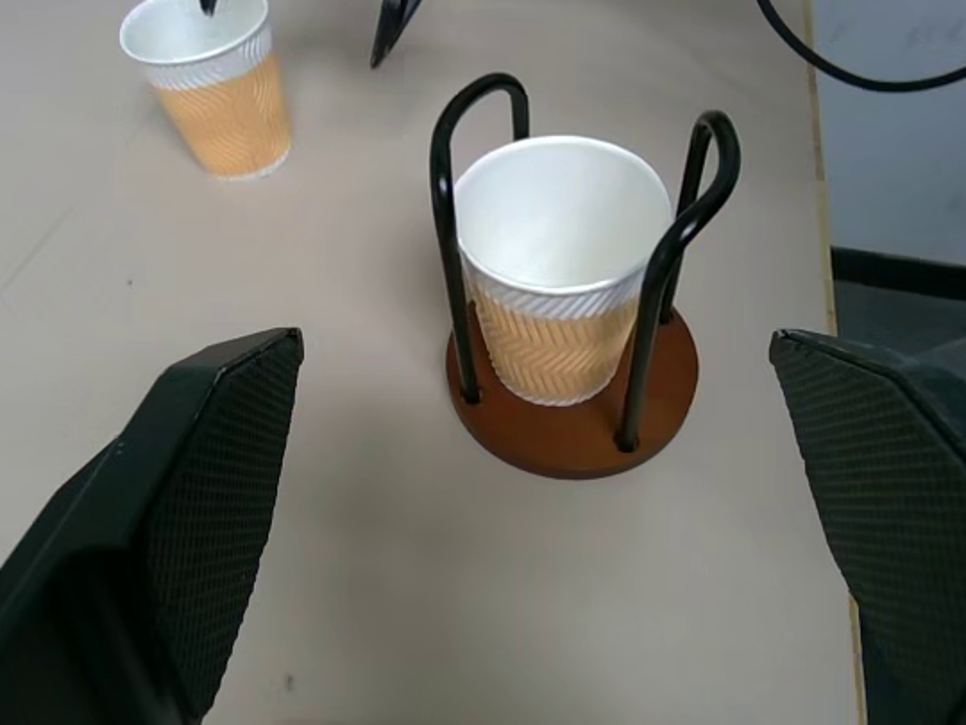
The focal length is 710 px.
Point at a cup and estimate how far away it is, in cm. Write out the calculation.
Location: (208, 63)
Edge pixels: (157, 93), (278, 70)
Apparent size = √((278 − 157)² + (93 − 70)²) = 123 px
Physical size ≈ 5.9 cm
Distance = focal length × physical size ÷ apparent size = 710 × 5.9 ÷ 123 = 34.1 cm
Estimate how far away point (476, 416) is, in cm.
28.7
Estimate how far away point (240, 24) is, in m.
0.366
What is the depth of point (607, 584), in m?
0.249
